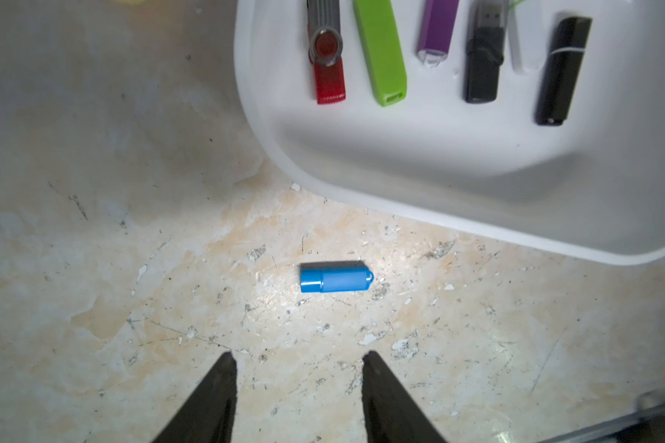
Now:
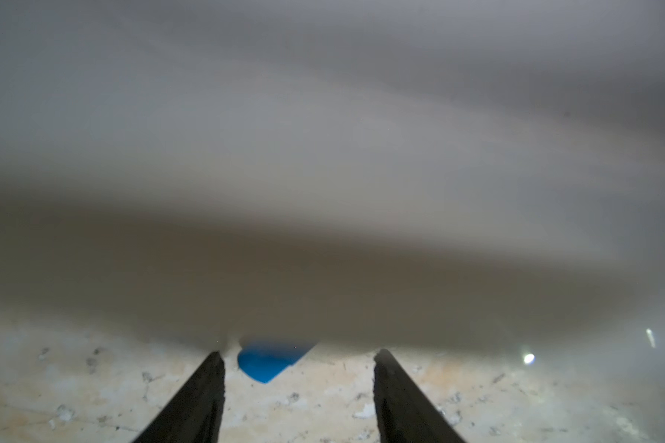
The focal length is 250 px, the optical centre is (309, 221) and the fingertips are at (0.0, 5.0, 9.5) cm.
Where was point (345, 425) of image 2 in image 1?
[353, 350]
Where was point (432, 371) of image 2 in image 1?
[402, 312]
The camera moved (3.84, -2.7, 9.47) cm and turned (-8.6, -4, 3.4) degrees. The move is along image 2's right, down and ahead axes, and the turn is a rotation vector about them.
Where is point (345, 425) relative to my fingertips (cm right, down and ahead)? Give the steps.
Same point in image 1: (353, 350)
Lens distortion: small
With the camera's turn undone = (353, 350) rotated by (8.6, 4, -3.4) degrees = (374, 304)
Disparity in y = 304 - 425 = -121 px
Pixels from centre = 304 - 221 = 83 px
Depth = (focal length × move down - pixels from centre × move ahead) / disparity = (250 × (-2.7) - 83 × 9.47) / (-121) = (-675 - 786.01) / (-121) = -1461.01 / (-121) = 12.1 cm
Right of the camera ≈ 1.8 cm
Down from the camera ≈ 9.3 cm
From the fingertips = (right, down, depth) - fingertips = (1.8, 9.3, 12.1) - (0.0, 5.0, 9.5) = (1.8, 4.3, 2.6) cm
If I closed now, would that point be between the fingertips? no
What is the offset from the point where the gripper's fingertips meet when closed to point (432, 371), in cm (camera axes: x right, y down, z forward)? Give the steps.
Same point in image 1: (402, 312)
Lens distortion: small
With the camera's turn undone = (402, 312) rotated by (8.6, 4, -3.4) degrees = (422, 267)
Disparity in y = 267 - 371 = -104 px
Pixels from centre = 267 - 221 = 46 px
Depth = (focal length × move down - pixels from centre × move ahead) / disparity = (250 × (-2.7) - 46 × 9.47) / (-104) = (-675 - 435.62) / (-104) = -1110.62 / (-104) = 10.7 cm
Right of the camera ≈ 5.3 cm
Down from the camera ≈ 6.0 cm
From the fingertips = (right, down, depth) - fingertips = (5.3, 6.0, 10.7) - (0.0, 5.0, 9.5) = (5.3, 1.0, 1.2) cm
If I closed now, would that point be between the fingertips? no
